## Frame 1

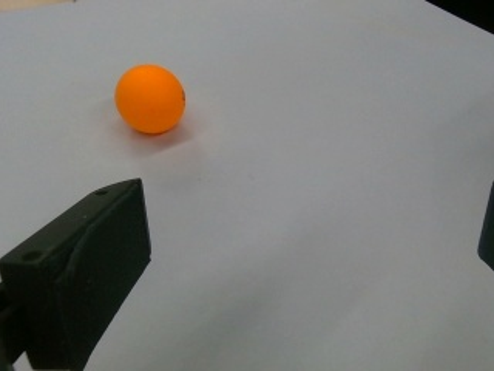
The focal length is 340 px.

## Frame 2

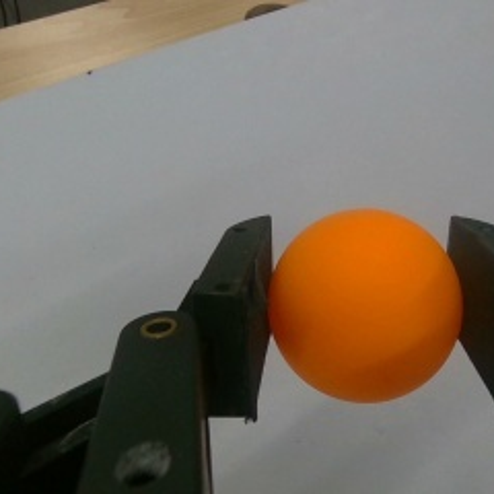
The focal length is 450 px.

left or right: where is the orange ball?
right

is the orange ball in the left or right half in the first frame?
left

